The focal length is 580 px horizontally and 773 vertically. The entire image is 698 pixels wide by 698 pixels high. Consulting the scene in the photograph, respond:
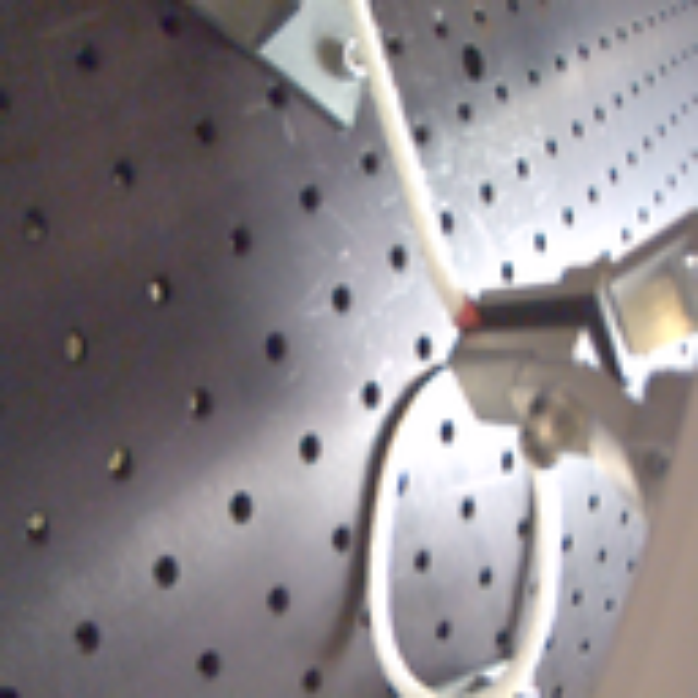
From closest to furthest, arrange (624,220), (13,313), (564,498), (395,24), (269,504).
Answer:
(13,313)
(269,504)
(395,24)
(564,498)
(624,220)

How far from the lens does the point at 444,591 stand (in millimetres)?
200

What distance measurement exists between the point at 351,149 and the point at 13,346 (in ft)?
0.355

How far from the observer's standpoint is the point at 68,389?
0.128 m

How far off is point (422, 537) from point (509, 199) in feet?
0.343

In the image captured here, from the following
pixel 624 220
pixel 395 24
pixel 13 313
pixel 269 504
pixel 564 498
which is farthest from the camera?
pixel 624 220

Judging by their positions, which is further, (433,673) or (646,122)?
(646,122)

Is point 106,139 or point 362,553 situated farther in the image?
point 362,553

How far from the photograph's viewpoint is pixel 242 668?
154 mm

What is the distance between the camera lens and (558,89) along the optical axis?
0.242 m

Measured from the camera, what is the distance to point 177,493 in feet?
0.474

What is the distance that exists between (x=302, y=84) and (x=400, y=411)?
3.31 inches

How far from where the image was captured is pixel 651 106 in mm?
300

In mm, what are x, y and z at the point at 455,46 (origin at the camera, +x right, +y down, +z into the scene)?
(38, -87, 203)

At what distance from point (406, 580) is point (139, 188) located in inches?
4.99

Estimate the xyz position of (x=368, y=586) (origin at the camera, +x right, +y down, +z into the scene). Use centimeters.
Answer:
(0.4, 5.6, 17.9)

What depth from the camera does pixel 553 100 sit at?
23.9cm

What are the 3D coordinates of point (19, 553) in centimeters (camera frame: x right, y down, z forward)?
(-8.1, 3.7, 12.0)

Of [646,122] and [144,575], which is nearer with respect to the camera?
[144,575]

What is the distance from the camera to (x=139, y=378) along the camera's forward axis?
139 mm

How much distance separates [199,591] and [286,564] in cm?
2.7

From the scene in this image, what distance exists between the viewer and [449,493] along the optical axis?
0.200m
